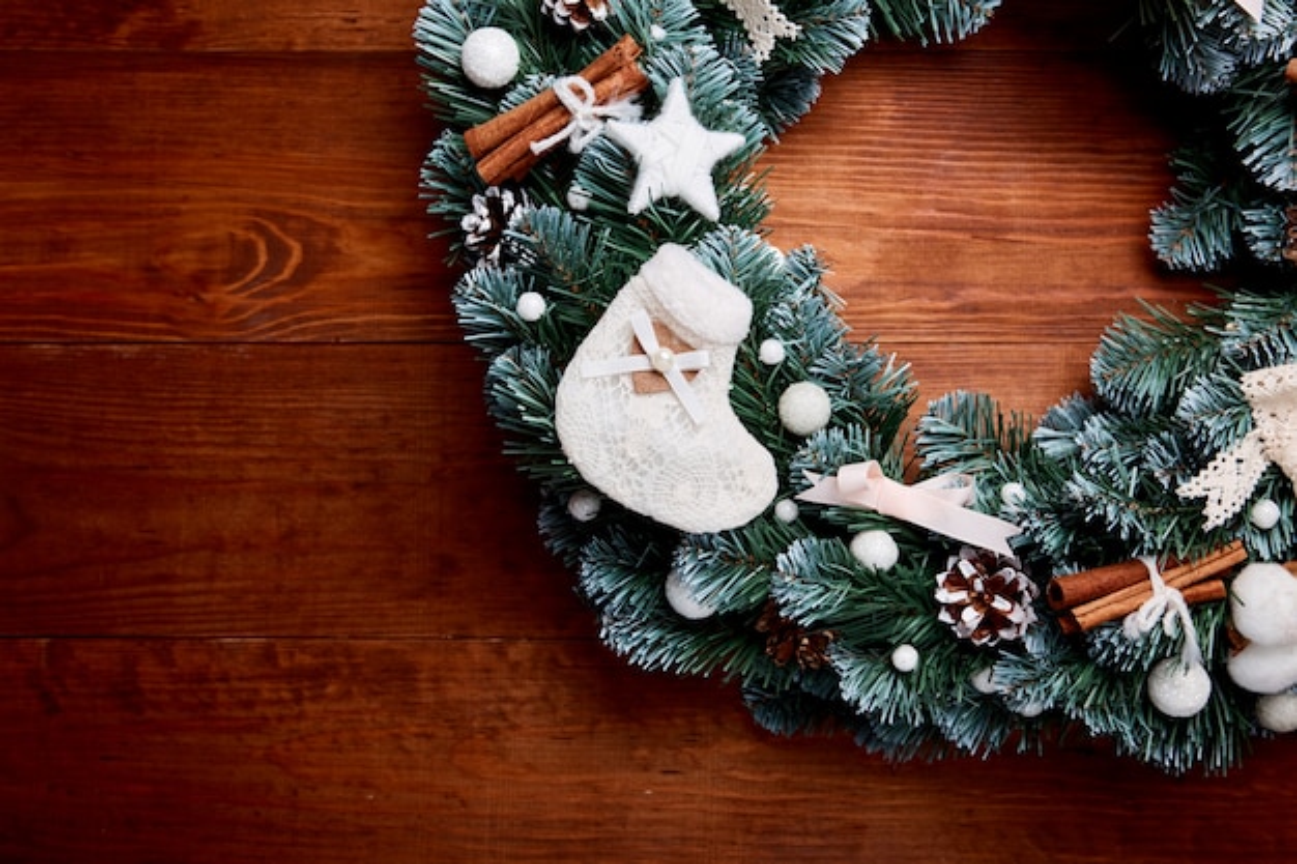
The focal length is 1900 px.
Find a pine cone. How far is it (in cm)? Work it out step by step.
Pixel: (985, 597)
Edges: (939, 574), (1034, 622)
Apparent span = sqrt((1034 - 939)**2 + (622 - 574)**2) = 106 px
Actual span ~ 4.3 cm
Depth = focal length * actual span / apparent span = 1900 * 4.3 / 106 = 77.1 cm
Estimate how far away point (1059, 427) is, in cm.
82.4
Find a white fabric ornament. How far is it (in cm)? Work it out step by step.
Pixel: (666, 400)
Edges: (649, 260), (682, 529)
Apparent span = sqrt((682 - 649)**2 + (529 - 260)**2) = 271 px
Actual span ~ 10.5 cm
Depth = focal length * actual span / apparent span = 1900 * 10.5 / 271 = 73.6 cm
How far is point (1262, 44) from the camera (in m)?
0.783
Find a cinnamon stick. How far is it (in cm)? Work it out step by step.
Pixel: (1144, 589)
Edges: (1065, 626), (1246, 550)
Apparent span = sqrt((1246 - 1065)**2 + (626 - 550)**2) = 196 px
Actual span ~ 7.7 cm
Depth = focal length * actual span / apparent span = 1900 * 7.7 / 196 = 74.6 cm
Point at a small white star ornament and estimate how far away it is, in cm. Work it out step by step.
Pixel: (674, 156)
Edges: (653, 119), (713, 220)
Apparent span = sqrt((713 - 653)**2 + (220 - 119)**2) = 117 px
Actual span ~ 4.6 cm
Depth = focal length * actual span / apparent span = 1900 * 4.6 / 117 = 74.7 cm
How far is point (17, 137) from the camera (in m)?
0.870
